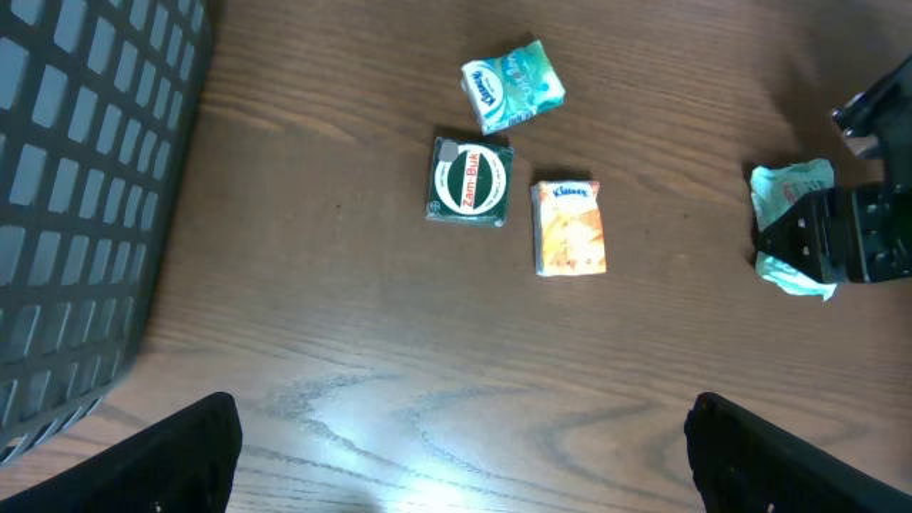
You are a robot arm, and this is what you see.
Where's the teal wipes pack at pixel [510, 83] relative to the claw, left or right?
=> right
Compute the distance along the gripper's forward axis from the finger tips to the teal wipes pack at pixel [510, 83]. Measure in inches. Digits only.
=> 12.2
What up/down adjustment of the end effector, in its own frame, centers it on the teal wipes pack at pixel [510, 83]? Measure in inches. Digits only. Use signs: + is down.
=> -1.4
